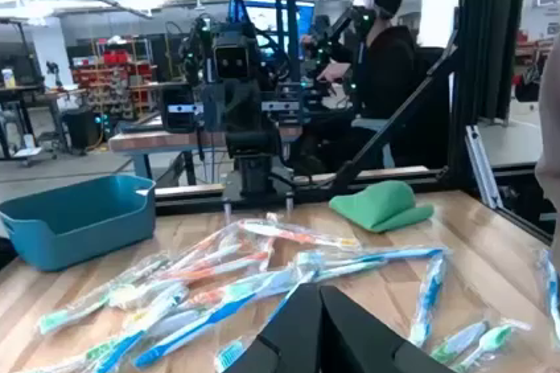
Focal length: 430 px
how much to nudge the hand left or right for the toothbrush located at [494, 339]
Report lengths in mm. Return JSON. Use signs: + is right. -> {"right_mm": 170}
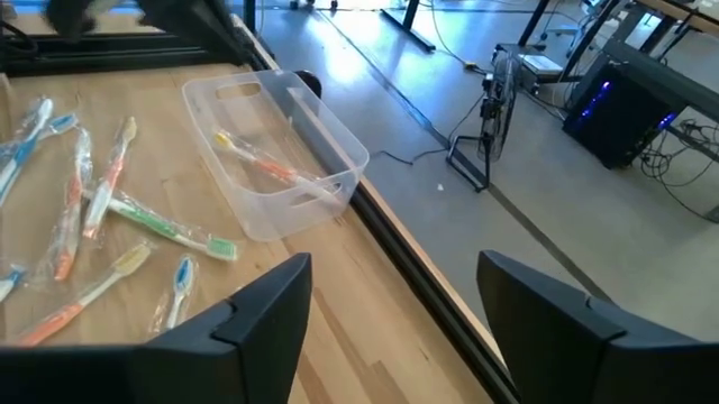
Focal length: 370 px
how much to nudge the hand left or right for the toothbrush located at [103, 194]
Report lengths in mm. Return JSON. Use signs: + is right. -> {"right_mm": -273}
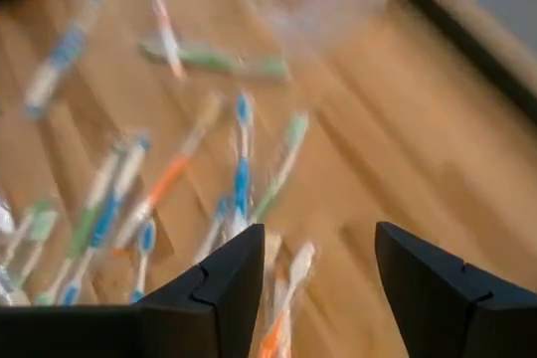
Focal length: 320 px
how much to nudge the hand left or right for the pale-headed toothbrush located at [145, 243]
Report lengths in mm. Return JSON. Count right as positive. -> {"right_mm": -149}
